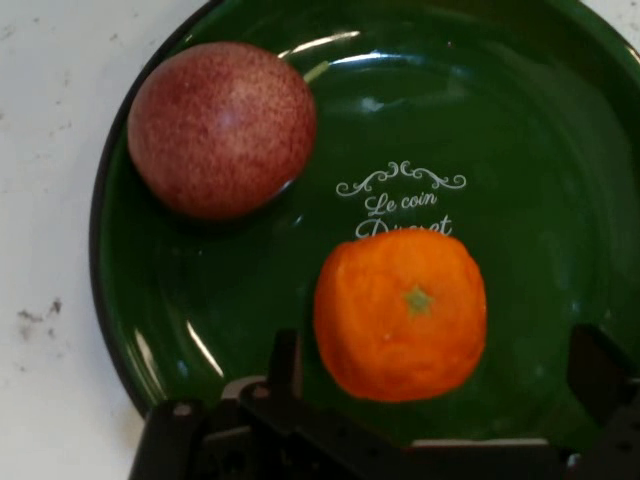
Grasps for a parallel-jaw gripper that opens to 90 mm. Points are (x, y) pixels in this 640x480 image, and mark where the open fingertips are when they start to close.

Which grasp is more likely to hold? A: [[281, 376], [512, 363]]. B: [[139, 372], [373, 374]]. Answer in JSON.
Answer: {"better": "A", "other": "finger_hits_object"}

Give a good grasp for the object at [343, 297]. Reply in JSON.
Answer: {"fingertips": [[287, 321], [498, 315]]}

